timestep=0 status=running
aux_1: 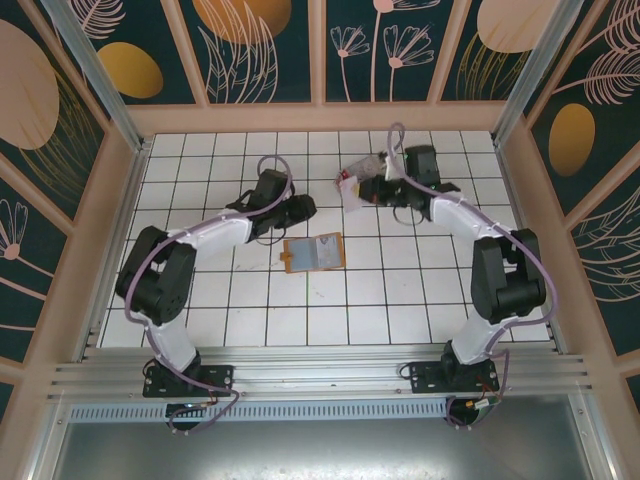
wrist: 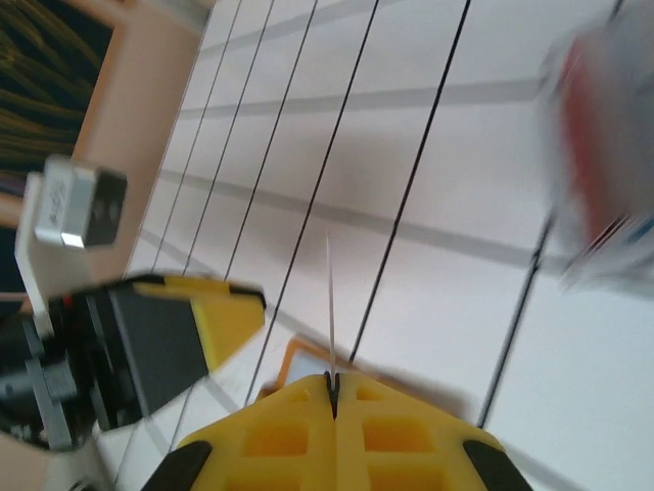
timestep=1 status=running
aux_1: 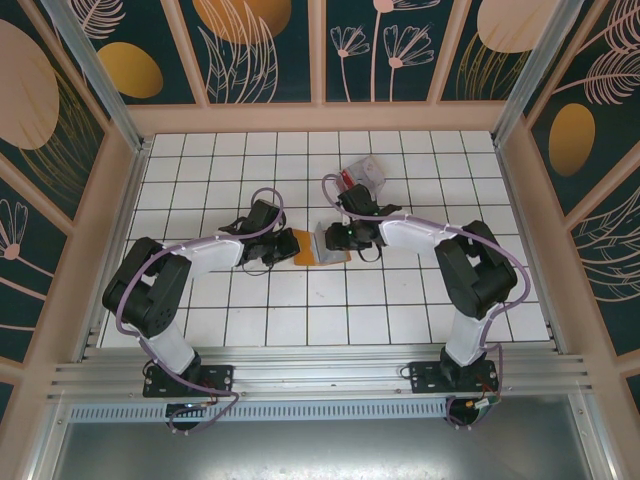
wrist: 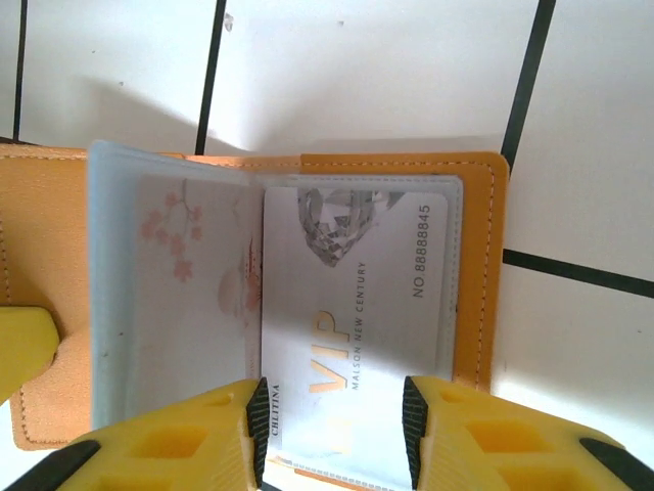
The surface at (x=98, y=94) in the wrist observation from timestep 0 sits 65.1 centimeters from the camera.
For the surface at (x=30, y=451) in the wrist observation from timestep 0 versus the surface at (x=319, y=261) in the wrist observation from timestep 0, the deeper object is the surface at (x=30, y=451) in the wrist observation from timestep 0.
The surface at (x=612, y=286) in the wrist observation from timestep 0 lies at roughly 18.9 centimeters from the camera.
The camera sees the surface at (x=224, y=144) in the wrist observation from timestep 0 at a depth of 51.2 centimeters.
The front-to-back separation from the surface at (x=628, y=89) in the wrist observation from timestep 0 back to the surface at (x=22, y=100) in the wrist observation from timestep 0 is 43.3 centimeters.
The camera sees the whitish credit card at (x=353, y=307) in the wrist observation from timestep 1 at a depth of 11.8 centimeters.
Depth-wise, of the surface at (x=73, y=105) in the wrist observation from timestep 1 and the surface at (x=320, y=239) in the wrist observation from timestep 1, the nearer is the surface at (x=320, y=239) in the wrist observation from timestep 1.
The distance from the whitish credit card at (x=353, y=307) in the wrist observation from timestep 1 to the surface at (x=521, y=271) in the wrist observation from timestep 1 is 4.7 centimeters.
